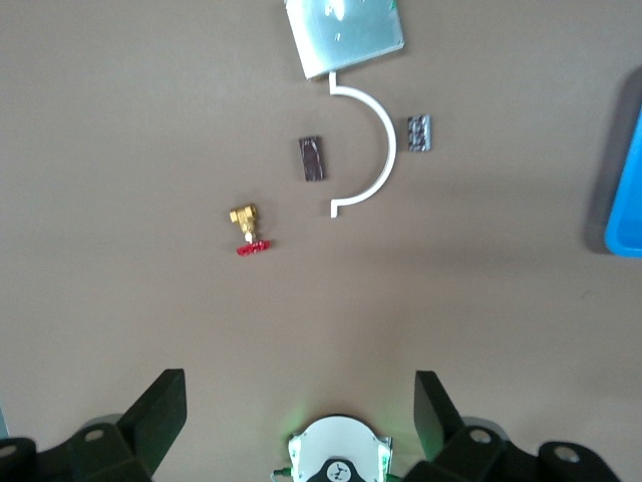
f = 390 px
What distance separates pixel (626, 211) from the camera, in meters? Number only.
0.567
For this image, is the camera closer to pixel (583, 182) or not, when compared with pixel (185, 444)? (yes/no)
Yes.
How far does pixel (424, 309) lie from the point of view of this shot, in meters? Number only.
0.637
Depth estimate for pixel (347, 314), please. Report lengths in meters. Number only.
0.648
